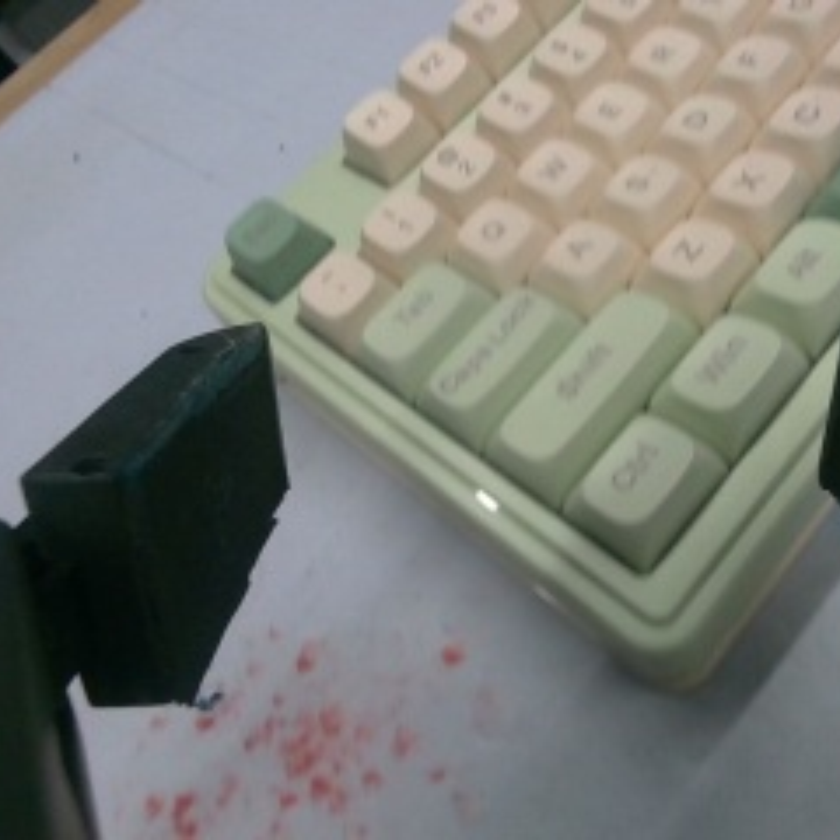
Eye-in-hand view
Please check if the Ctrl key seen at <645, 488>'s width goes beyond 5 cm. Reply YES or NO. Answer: NO
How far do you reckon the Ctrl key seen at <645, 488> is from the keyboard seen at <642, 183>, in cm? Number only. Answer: 6.5
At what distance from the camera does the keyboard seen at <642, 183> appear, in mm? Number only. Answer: 148
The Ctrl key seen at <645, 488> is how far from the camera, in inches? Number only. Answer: 4.6
